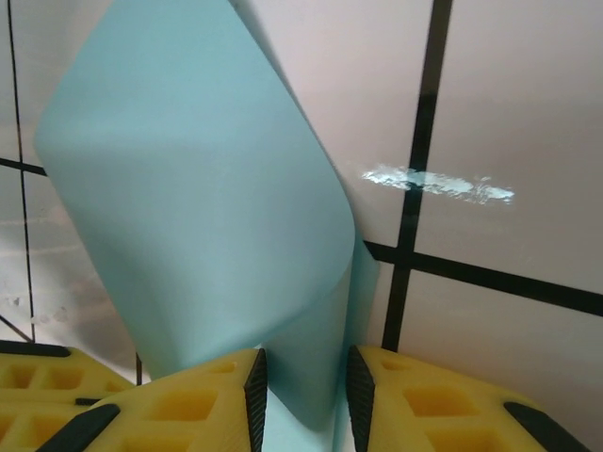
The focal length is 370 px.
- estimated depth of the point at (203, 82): 10.5 cm
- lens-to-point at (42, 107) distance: 16.7 cm
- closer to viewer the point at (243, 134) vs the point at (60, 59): the point at (243, 134)
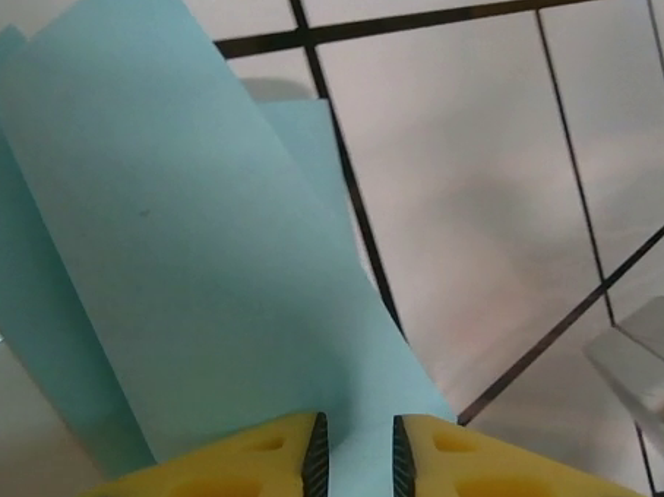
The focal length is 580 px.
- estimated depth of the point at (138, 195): 9.1 cm
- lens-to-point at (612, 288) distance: 20.6 cm
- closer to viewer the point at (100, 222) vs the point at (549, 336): the point at (100, 222)
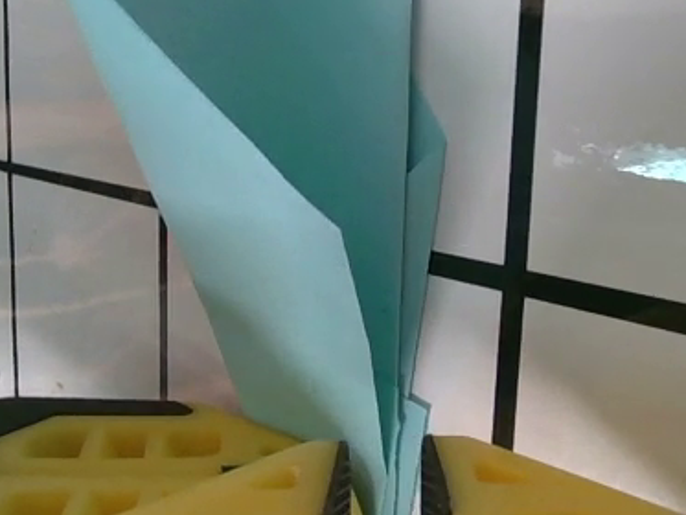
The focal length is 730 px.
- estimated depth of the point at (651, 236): 9.2 cm
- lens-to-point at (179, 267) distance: 17.6 cm
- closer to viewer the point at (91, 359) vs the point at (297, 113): the point at (297, 113)
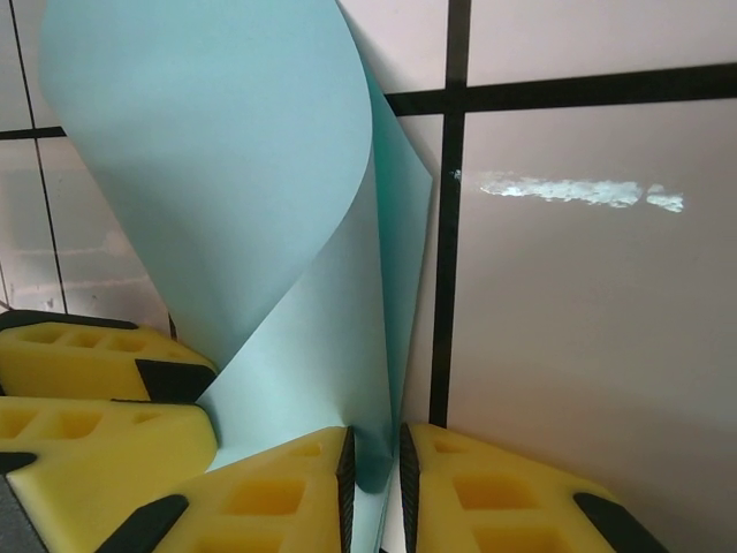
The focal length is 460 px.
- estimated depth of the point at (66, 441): 9.2 cm
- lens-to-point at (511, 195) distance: 7.1 cm
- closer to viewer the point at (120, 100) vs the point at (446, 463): the point at (446, 463)
